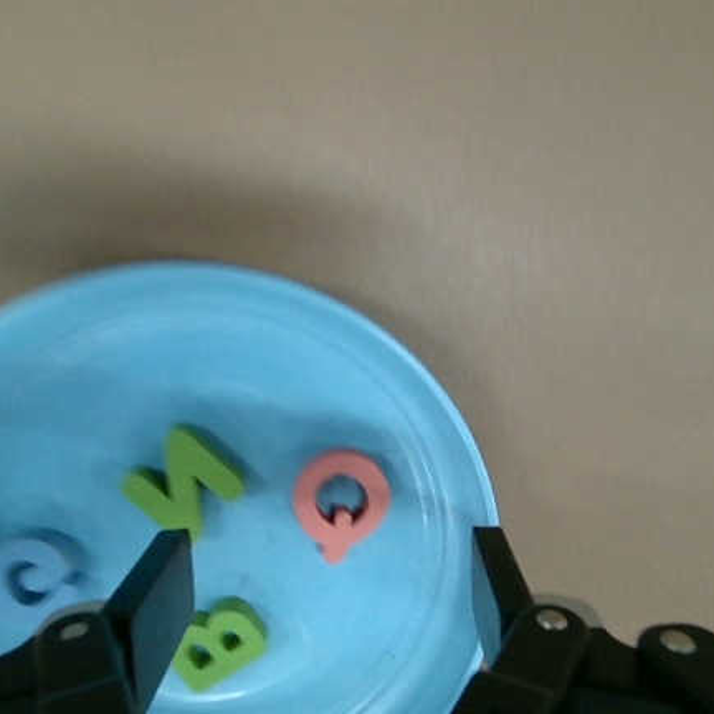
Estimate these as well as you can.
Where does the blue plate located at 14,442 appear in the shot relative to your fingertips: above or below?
Above
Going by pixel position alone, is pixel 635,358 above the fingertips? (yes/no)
Yes
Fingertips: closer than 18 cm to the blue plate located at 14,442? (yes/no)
Yes
